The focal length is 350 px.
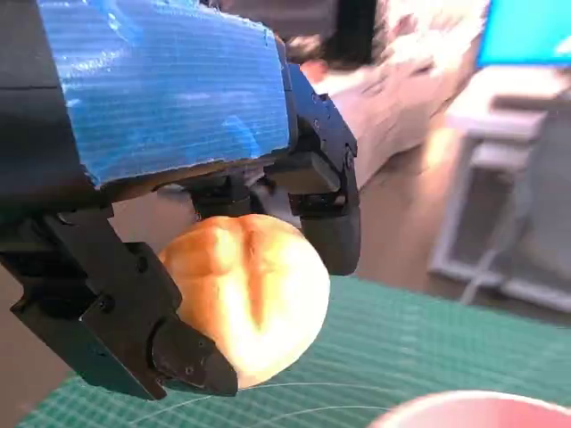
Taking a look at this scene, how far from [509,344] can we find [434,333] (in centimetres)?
6.7

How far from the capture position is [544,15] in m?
0.894

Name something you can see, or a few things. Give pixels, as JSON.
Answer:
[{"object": "bread roll", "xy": [245, 294]}]

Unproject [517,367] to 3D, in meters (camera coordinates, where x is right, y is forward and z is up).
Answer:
(0.204, 0.303, -0.133)

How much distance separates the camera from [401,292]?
38.5cm

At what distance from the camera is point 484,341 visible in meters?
0.327

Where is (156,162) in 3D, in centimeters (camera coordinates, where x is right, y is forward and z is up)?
(-2.3, 6.3, 1.0)

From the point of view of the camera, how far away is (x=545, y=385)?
288mm

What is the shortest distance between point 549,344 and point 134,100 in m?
0.407

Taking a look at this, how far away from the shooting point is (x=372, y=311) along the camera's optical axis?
360mm

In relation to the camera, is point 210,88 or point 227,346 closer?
point 210,88

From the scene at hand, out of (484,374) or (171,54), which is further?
(484,374)

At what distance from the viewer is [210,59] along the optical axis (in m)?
0.068

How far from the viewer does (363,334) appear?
13.10 inches

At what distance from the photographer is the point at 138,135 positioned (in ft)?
0.196

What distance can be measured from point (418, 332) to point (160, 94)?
1.123ft

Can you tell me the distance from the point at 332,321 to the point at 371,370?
2.47 inches

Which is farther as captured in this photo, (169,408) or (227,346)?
(169,408)
